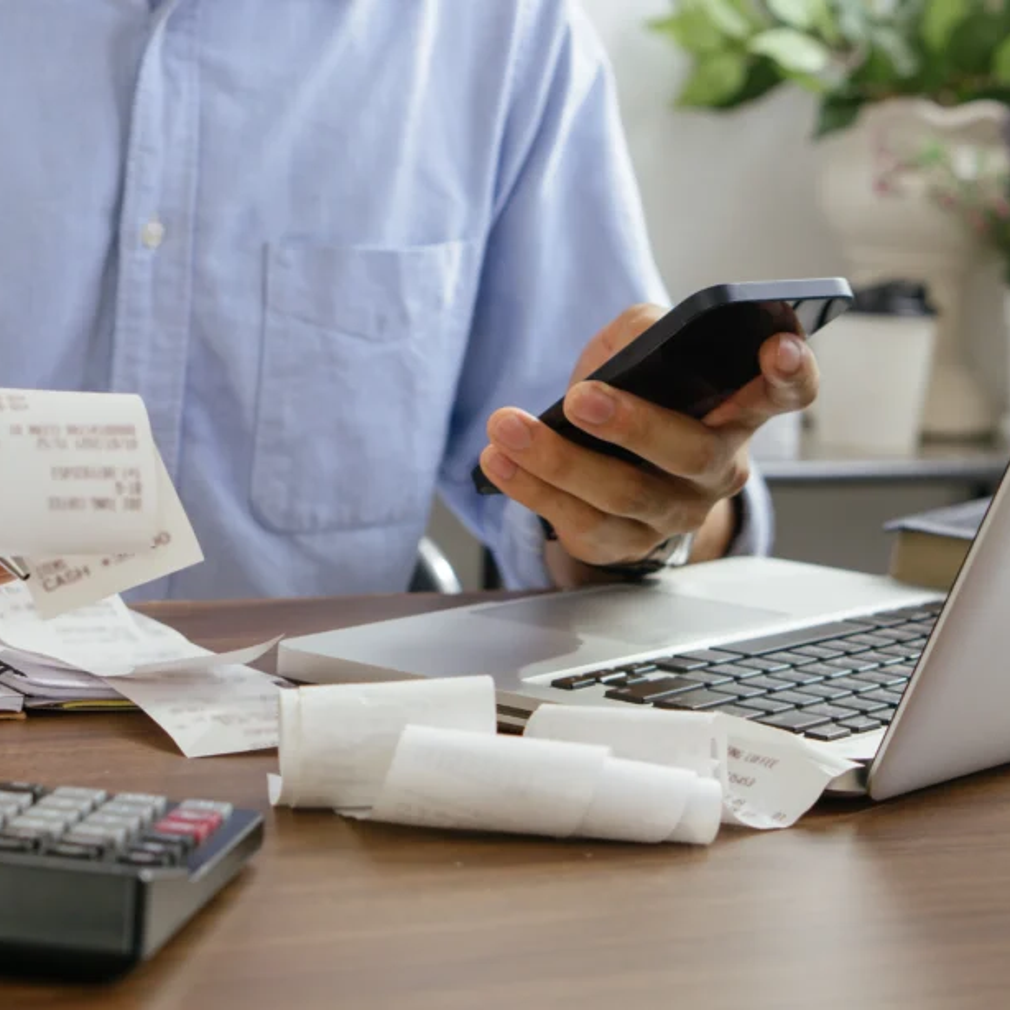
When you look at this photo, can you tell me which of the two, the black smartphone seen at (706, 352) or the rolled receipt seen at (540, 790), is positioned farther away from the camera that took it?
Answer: The black smartphone is deeper.
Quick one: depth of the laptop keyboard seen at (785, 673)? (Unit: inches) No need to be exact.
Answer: Depth: 36 inches.
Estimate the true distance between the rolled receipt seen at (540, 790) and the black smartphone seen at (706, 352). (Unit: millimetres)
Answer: Around 263 millimetres, point to point.
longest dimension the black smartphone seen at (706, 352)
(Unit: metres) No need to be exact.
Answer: around 0.15 metres
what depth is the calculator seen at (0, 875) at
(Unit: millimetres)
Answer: It's 650 millimetres away.
